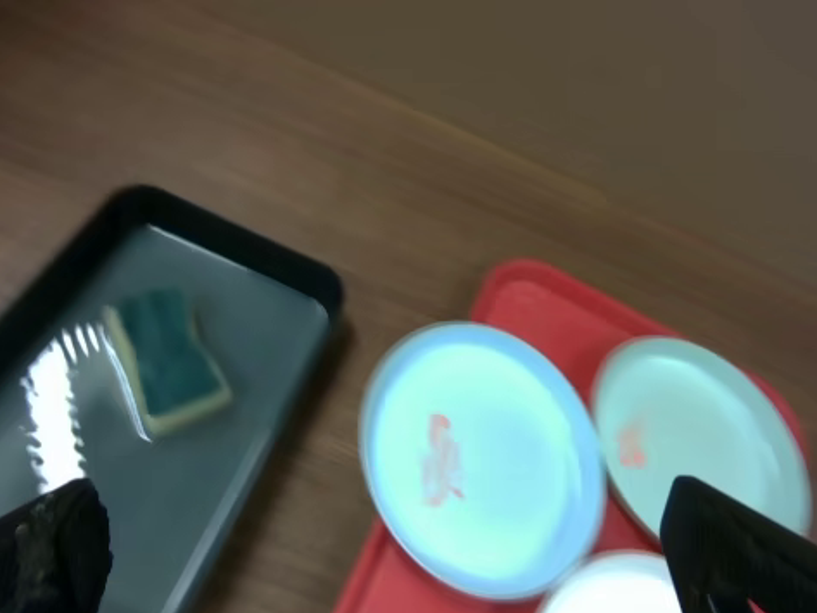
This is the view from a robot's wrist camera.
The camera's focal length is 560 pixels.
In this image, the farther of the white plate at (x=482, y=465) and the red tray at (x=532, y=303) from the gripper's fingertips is the red tray.
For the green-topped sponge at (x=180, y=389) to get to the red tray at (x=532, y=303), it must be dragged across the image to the right.
